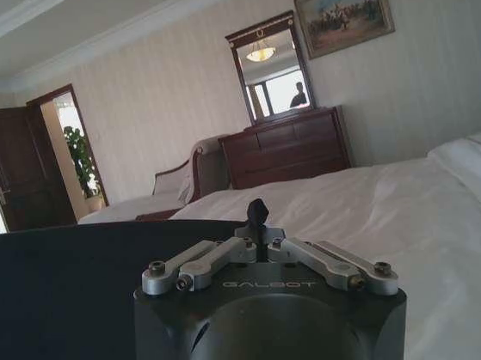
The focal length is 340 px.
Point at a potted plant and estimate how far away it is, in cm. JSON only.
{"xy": [76, 140], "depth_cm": 500.7}
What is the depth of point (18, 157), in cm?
441.0
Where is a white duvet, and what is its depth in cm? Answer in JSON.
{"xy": [409, 214], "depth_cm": 75.8}
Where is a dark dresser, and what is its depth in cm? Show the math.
Position in the image: (301, 145)
Endpoints: (227, 164), (344, 135)
Apparent size = √((344 − 227)² + (164 − 135)²) = 121 px
Actual size ≈ 113.7 cm
Depth = focal length × actual size / apparent size = 340 × 113.7 / 121 = 319.5 cm
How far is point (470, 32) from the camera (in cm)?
280.0
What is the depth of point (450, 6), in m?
2.817
